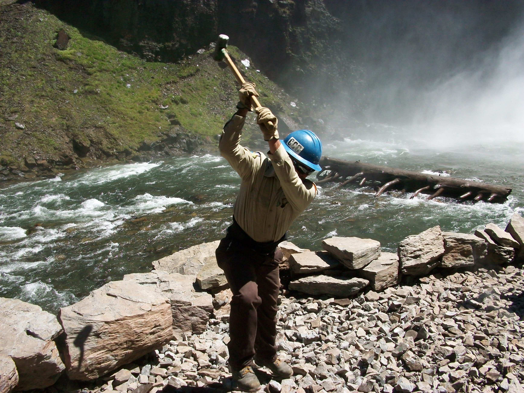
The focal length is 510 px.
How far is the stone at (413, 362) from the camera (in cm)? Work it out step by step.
Edge pixels: (404, 352), (421, 370)
Actual size ≈ 16.9 cm
Size in the image = sqrt((421 - 404)^2 + (370 - 352)^2) = 25 px
Depth = focal length * actual size / size in the image = 510 * 16.9 / 25 = 344.8 cm
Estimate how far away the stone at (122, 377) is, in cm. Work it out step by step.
Edge pixels: (112, 383), (130, 374)
Actual size ≈ 12.6 cm
Size in the image = sqrt((130 - 112)^2 + (383 - 374)^2) = 20 px
Depth = focal length * actual size / size in the image = 510 * 12.6 / 20 = 321.3 cm
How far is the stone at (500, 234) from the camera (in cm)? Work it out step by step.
Edge pixels: (485, 226), (519, 247)
Actual size ≈ 43.3 cm
Size in the image = sqrt((519 - 485)^2 + (247 - 226)^2) = 40 px
Depth = focal length * actual size / size in the image = 510 * 43.3 / 40 = 552.1 cm
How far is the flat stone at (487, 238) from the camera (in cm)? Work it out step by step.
Edge pixels: (474, 231), (497, 244)
Actual size ≈ 32.9 cm
Size in the image = sqrt((497 - 474)^2 + (244 - 231)^2) = 26 px
Depth = focal length * actual size / size in the image = 510 * 32.9 / 26 = 645.3 cm
